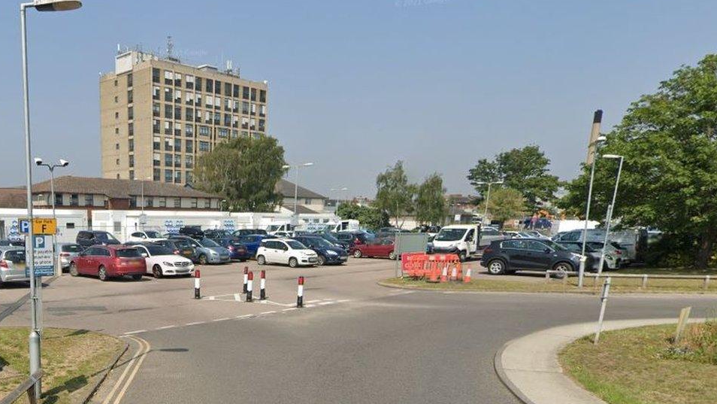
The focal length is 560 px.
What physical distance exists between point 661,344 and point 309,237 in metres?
26.3

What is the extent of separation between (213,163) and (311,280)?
58.7m

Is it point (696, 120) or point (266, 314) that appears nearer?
point (266, 314)

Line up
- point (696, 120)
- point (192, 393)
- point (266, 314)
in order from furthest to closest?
point (696, 120), point (266, 314), point (192, 393)

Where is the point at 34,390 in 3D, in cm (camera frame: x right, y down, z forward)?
(-369, 214, 634)

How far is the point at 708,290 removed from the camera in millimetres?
19523

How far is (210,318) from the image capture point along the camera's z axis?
45.5 ft

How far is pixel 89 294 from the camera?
18.7 meters

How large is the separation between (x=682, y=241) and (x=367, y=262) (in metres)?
17.5

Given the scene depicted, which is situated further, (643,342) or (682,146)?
(682,146)

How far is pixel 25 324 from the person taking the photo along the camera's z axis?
1285 centimetres

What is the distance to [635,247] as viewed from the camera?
3260 cm

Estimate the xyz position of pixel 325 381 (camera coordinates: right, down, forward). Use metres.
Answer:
(-0.47, 2.58, 8.06)

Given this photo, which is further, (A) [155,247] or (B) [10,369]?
(A) [155,247]

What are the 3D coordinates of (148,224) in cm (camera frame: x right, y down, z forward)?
(-1875, 201, 4977)

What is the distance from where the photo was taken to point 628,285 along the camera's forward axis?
21.1 m

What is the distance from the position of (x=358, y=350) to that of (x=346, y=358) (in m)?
0.65

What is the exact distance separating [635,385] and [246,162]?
73329mm

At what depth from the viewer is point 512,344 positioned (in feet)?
35.2

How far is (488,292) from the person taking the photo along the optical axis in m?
19.7

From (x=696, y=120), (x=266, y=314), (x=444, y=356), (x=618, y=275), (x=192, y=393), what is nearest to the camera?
(x=192, y=393)

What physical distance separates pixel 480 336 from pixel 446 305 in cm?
497

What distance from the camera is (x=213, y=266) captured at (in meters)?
30.8
